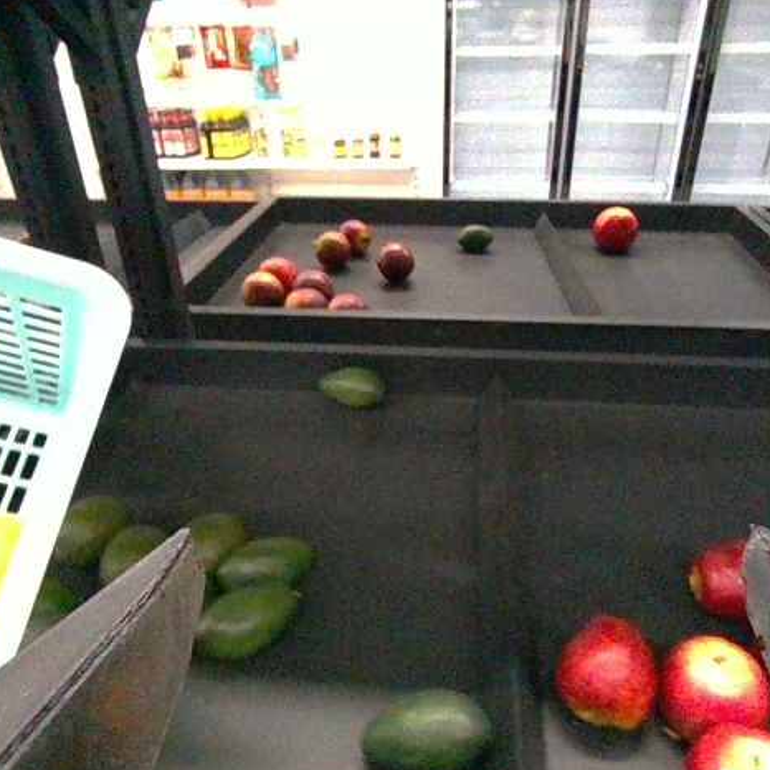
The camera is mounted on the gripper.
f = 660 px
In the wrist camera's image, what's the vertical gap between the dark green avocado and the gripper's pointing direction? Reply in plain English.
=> To bring the jaws onto the dark green avocado vertically in the wrist view, the gripper should travel 38.0 cm down.
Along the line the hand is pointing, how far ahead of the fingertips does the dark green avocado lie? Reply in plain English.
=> The approach-axis offset between the TCP and the dark green avocado is 21.6 cm.
